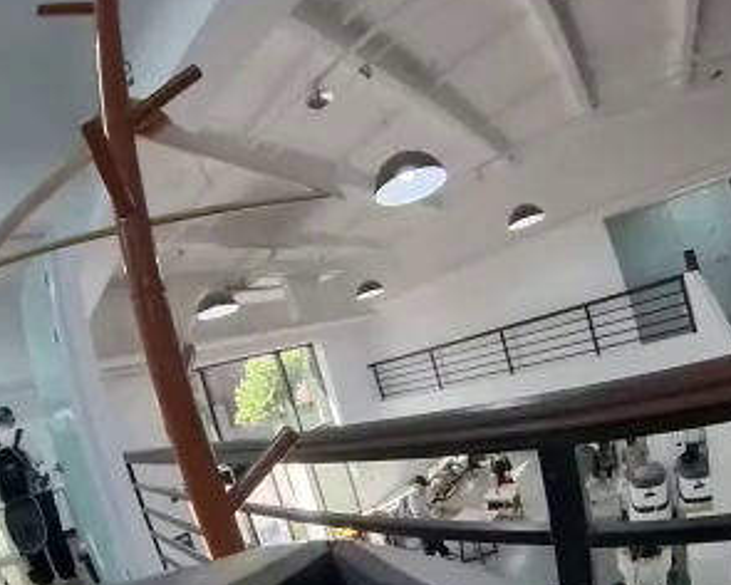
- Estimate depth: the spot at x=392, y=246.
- approximately 6.67 m
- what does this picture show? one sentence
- a tilted view from an upper level of a bright white indoor space, with a brown wooden rack in front, dark railings, dome lamps hanging from the ceiling and a work area down below.
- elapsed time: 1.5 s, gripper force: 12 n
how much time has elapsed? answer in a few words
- 1.5 s
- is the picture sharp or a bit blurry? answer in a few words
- a bit blurry
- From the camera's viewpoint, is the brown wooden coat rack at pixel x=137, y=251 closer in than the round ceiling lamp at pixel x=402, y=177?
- yes
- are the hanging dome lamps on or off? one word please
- on
